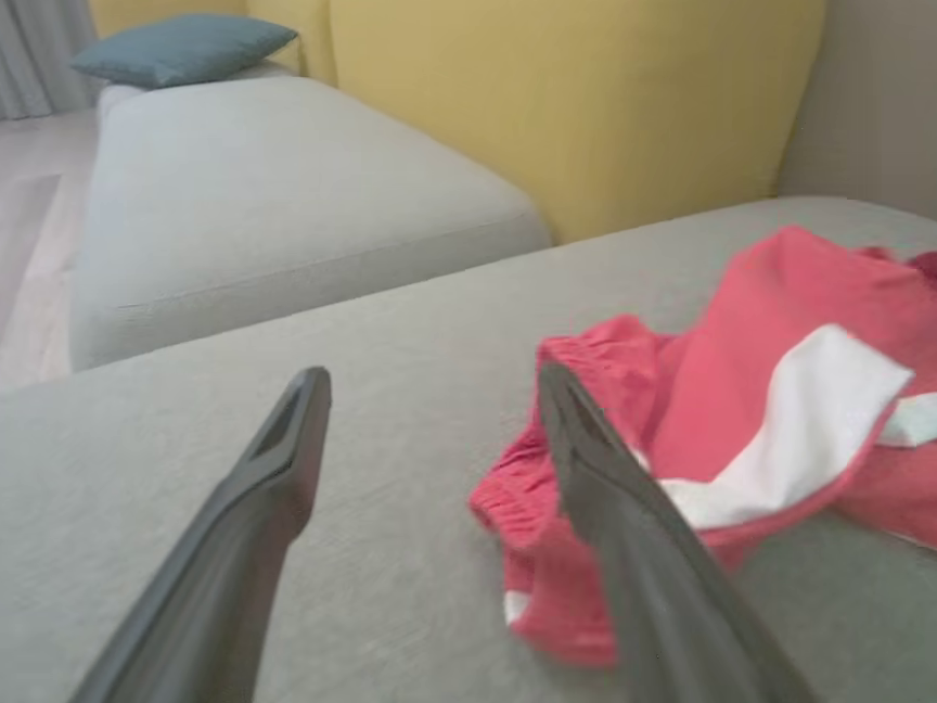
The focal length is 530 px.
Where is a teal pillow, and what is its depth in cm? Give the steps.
Location: (187, 50)
Endpoints: (72, 64), (296, 35)
Apparent span = sqrt((296 - 72)**2 + (64 - 35)**2) = 226 px
True span ~ 64.0 cm
Depth = focal length * true span / apparent span = 530 * 64.0 / 226 = 150.1 cm
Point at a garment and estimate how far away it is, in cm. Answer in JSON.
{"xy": [784, 413], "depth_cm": 16.4}
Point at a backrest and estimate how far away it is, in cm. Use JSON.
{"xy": [591, 50], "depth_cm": 58.6}
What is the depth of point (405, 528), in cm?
23.1
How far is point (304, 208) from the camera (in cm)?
60.4
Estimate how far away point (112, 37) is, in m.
1.469
